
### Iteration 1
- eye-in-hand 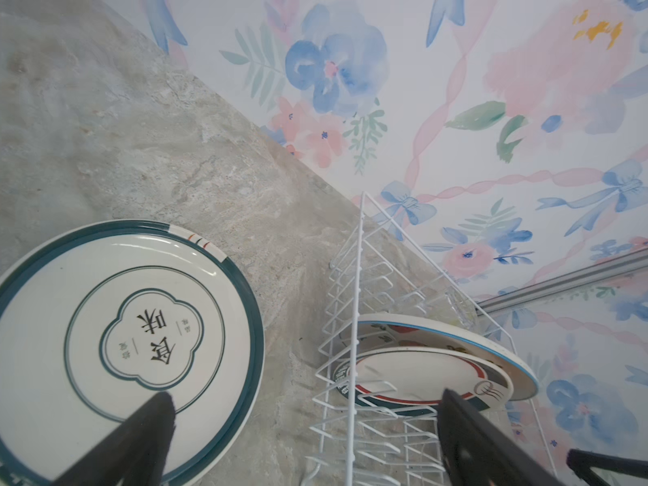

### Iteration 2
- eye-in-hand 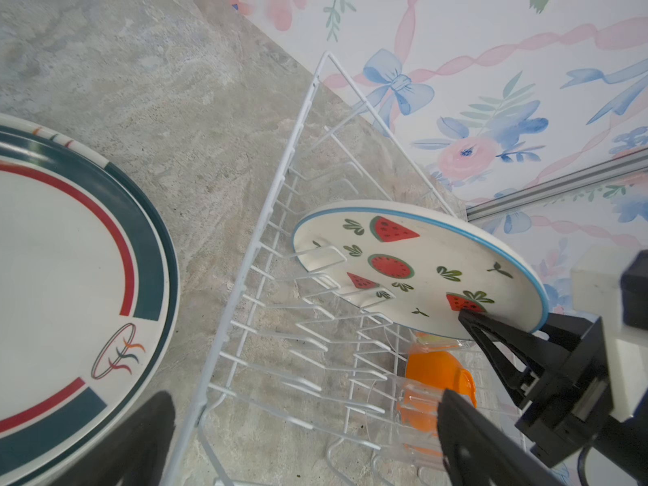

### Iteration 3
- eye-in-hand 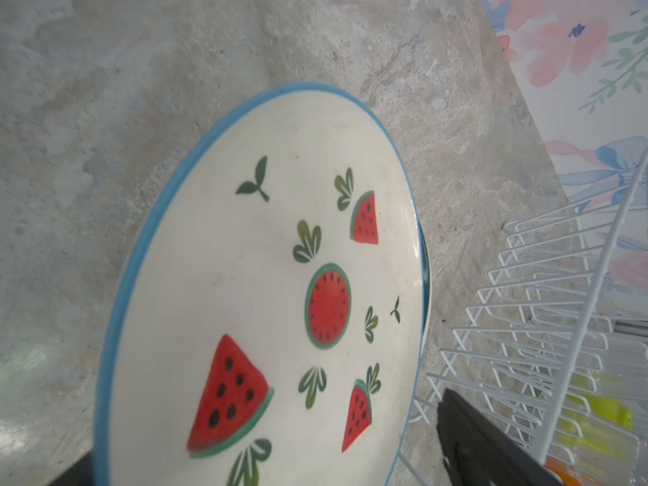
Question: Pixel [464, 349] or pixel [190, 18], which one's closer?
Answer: pixel [190, 18]

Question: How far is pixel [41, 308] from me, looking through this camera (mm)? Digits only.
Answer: 111

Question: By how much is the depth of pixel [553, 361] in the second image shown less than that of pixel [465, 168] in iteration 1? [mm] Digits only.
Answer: 358

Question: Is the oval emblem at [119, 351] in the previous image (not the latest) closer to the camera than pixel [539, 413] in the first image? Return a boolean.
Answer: true

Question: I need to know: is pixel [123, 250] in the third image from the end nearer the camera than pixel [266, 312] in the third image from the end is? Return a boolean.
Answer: true

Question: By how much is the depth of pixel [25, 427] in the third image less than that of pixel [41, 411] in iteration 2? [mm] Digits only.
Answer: 33

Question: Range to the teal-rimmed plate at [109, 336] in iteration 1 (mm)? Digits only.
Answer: 194

